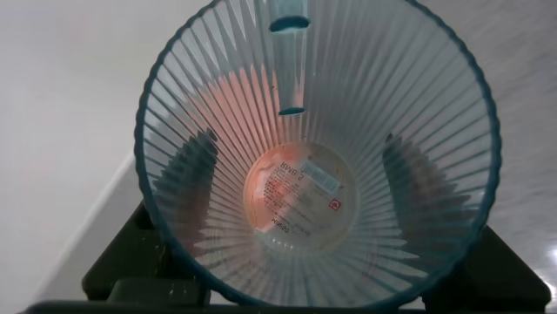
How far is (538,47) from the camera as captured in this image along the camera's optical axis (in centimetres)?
18.5

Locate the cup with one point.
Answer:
(318,153)

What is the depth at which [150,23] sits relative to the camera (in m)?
0.32

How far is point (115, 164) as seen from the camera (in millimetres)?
486

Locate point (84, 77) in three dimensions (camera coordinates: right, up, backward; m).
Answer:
(-0.230, 0.096, -0.341)

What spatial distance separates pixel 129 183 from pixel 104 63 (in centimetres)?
23.6

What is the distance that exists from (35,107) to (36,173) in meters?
0.13

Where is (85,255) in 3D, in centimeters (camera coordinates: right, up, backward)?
(-41.4, -21.8, -61.4)

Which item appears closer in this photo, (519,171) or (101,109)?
(519,171)

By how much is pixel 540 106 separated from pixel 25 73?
0.50 meters

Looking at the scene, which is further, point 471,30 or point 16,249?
point 16,249

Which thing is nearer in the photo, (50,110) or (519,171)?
(519,171)

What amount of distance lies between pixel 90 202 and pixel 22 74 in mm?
296

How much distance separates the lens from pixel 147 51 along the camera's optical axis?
0.34 meters

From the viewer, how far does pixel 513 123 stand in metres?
0.19

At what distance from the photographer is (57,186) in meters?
0.47

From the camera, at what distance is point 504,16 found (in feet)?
0.64

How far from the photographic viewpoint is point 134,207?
1.606ft
